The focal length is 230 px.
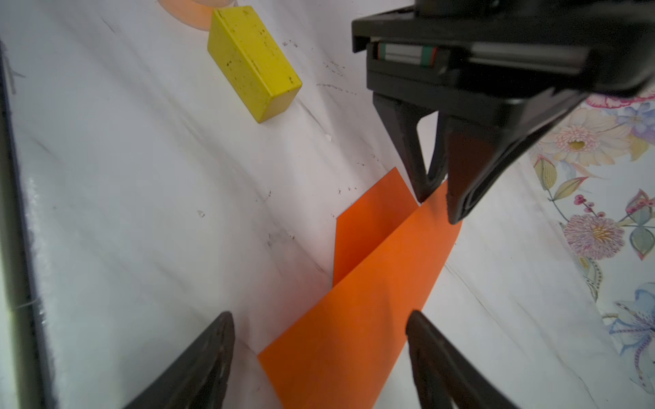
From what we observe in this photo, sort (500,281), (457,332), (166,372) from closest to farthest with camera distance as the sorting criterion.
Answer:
(166,372) < (457,332) < (500,281)

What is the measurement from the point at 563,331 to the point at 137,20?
588mm

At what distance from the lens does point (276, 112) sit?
168 mm

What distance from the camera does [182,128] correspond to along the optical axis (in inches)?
5.33

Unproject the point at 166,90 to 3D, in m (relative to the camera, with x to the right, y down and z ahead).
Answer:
(-0.091, -0.058, 0.137)

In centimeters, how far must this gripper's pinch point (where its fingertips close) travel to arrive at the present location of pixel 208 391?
4.2

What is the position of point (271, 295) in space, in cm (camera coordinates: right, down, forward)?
(-2.8, 5.7, 13.5)

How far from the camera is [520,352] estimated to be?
0.854 ft

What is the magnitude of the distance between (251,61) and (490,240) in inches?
13.23

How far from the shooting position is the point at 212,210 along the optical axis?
5.17 inches

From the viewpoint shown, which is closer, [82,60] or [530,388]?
[82,60]

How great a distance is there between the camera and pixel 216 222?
13.1cm

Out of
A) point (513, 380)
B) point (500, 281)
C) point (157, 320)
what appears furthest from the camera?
point (500, 281)

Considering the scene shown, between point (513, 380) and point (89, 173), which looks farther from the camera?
point (513, 380)

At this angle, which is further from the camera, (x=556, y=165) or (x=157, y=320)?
(x=556, y=165)

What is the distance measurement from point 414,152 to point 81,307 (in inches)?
6.63

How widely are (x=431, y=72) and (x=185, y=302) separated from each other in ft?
0.472

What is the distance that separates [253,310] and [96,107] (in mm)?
129

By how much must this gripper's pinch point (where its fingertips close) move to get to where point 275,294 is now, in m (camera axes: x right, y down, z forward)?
(-0.025, 0.006, 0.043)

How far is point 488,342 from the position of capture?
234 mm

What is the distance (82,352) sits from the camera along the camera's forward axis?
0.300 ft

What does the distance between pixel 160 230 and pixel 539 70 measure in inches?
6.25

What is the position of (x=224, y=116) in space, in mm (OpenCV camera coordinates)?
(-63, -48, 152)

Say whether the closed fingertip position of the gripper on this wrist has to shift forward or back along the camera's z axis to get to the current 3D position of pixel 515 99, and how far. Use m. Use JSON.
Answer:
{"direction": "back", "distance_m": 0.027}

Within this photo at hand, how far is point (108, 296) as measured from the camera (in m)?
0.100

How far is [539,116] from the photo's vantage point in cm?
7.5

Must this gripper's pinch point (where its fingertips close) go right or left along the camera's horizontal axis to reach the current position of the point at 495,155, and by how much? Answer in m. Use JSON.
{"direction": "right", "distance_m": 0.063}
